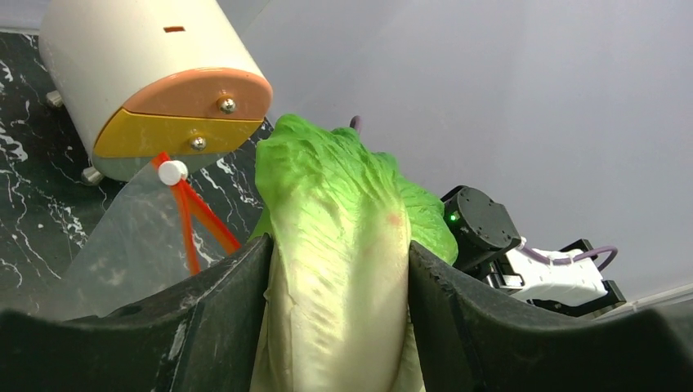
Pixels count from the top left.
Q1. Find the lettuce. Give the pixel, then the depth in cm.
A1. (340, 220), 13.3 centimeters

